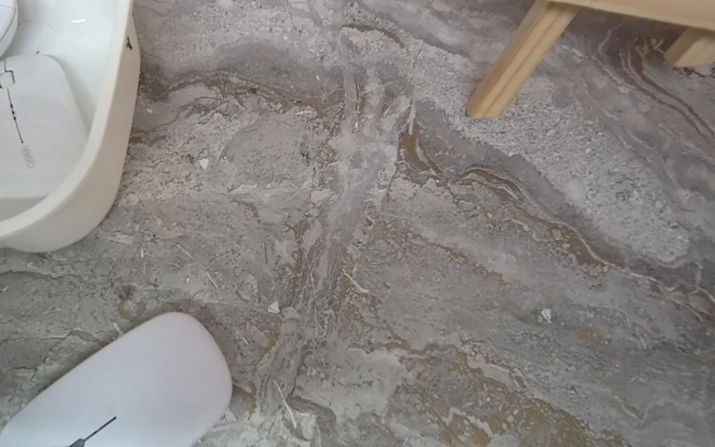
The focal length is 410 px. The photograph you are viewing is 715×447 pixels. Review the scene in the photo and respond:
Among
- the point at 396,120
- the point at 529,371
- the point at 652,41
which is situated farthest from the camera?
the point at 652,41

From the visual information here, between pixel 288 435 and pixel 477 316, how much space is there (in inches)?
4.57

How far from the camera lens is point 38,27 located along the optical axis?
0.223 m

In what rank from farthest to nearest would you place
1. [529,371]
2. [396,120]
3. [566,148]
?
[566,148]
[396,120]
[529,371]

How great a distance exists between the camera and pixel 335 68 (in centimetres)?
26.6

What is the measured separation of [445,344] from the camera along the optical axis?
23.3cm

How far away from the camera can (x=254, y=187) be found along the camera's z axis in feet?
0.755

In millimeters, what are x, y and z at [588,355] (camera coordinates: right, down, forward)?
(114, 65, 251)

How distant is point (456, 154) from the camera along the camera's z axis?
10.56 inches

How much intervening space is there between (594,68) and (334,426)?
0.860 ft

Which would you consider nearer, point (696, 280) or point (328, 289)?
point (328, 289)

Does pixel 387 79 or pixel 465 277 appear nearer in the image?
pixel 465 277

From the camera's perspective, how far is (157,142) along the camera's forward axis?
223 millimetres

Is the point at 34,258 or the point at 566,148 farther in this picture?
the point at 566,148

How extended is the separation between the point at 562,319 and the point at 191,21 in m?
0.271

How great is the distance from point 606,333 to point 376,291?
0.403 feet

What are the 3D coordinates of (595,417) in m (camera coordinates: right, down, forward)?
(0.113, 0.092, 0.242)

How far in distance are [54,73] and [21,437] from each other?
17.6 cm

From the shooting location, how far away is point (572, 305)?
257 millimetres

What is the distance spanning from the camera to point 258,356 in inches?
8.06

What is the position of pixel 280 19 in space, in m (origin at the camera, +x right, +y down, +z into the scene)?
(-0.053, -0.124, 0.267)

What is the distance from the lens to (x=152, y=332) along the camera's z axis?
0.585 ft

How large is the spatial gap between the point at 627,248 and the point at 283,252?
19.3 cm
